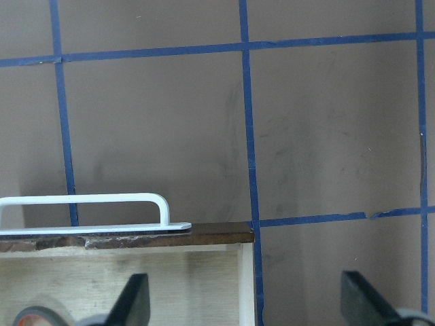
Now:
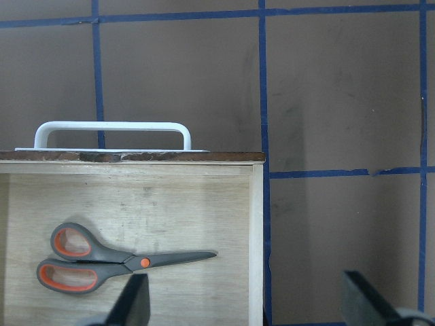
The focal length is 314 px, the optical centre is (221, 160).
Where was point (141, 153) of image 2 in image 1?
[109, 239]
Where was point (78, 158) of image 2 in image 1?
[34, 249]
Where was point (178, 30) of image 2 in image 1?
[153, 68]
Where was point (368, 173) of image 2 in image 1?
[365, 216]
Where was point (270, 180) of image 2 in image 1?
[261, 228]
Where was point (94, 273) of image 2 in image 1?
out of view
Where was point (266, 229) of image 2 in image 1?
[258, 282]
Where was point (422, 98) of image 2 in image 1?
[421, 134]
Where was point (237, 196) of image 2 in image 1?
[224, 266]
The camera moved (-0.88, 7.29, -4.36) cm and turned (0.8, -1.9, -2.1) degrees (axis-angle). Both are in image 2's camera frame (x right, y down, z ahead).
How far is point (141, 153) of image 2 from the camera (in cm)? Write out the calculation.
Match in image 1: (109, 239)
Lens distortion: small
Corrected for the turn = (109, 239) rotated by (-0.8, 1.9, 2.1) degrees = (117, 239)
Shift in y = 239 − 153 = 86 px
Pixels from centre = 239 − 160 = 79 px
Depth = (focal length × move down − pixels from centre × move ahead) / shift = (314 × 7.29 − 79 × (-4.36)) / 86 = (2289.06 − (-344.44)) / 86 = 2633.5 / 86 = 30.6 cm
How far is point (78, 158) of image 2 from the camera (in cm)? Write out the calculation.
Match in image 1: (34, 249)
Lens distortion: small
Corrected for the turn = (34, 249) rotated by (-0.8, 1.9, 2.1) degrees = (44, 245)
Shift in y = 245 − 158 = 87 px
Pixels from centre = 245 − 160 = 85 px
Depth = (focal length × move down − pixels from centre × move ahead) / shift = (314 × 7.29 − 85 × (-4.36)) / 87 = (2289.06 − (-370.6)) / 87 = 2659.66 / 87 = 30.6 cm
